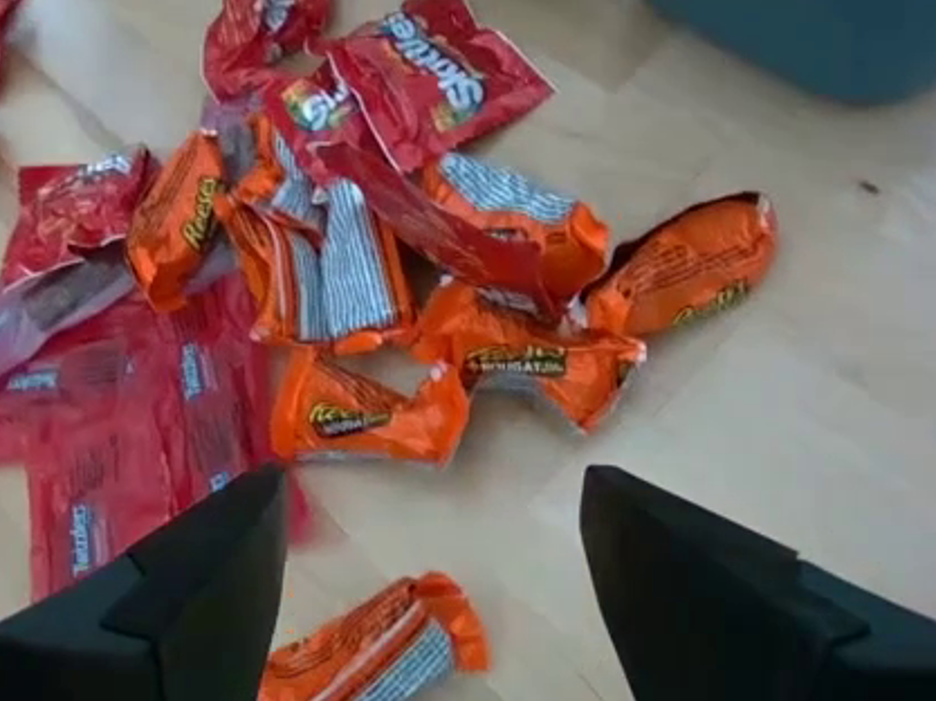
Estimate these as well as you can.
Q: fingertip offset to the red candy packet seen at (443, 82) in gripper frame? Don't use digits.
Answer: right by two centimetres; up by six centimetres; forward by twenty-one centimetres
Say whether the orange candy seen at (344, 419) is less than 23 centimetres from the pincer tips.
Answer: yes
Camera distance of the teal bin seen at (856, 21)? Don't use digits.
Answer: twenty-one centimetres
